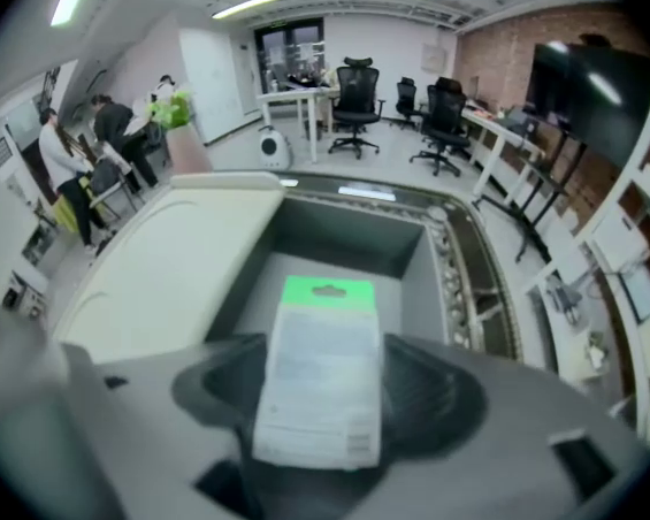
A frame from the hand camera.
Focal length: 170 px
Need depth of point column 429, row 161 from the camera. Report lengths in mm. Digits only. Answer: 2010
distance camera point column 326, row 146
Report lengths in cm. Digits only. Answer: 225.5
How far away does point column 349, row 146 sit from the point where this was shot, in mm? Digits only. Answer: 2250
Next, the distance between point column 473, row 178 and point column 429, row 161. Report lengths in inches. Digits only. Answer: 25.8
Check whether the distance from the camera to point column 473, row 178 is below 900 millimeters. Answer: no
